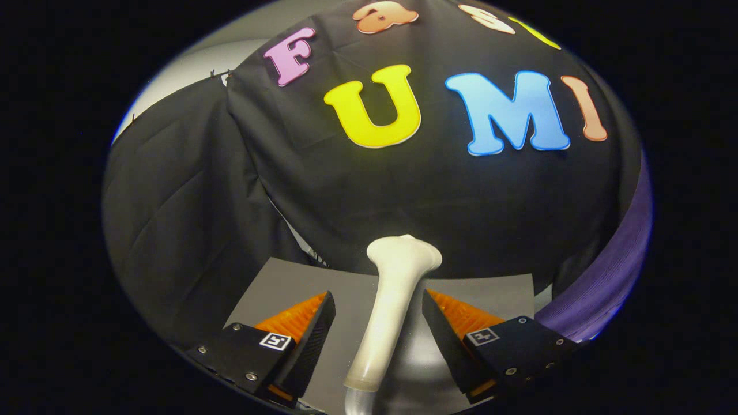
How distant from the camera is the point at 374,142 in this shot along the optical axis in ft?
2.062

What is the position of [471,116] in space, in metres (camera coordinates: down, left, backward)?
(-0.346, -0.296, -0.445)

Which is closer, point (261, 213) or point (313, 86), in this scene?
point (313, 86)

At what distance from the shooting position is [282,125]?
2.250 feet

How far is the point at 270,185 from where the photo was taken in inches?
34.05

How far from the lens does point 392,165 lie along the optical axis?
2.069 ft

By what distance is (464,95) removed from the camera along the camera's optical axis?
0.408 m

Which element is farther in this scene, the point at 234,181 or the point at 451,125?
the point at 234,181

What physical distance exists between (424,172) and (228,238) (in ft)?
3.000

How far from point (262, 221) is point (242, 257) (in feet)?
0.811

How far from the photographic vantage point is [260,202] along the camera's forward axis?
845mm

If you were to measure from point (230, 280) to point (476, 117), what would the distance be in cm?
128.3

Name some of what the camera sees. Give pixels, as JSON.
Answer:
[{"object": "grey counter", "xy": [496, 291]}, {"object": "white steamer handle", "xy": [389, 311]}, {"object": "black cloth wall", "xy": [404, 190]}, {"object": "purple garment", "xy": [605, 282]}]

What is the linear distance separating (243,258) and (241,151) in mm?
616

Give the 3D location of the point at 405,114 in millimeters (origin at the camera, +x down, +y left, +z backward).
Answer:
(-375, -102, -531)

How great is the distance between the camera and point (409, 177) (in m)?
0.630

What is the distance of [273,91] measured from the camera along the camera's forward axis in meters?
0.564

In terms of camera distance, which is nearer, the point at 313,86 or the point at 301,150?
the point at 313,86
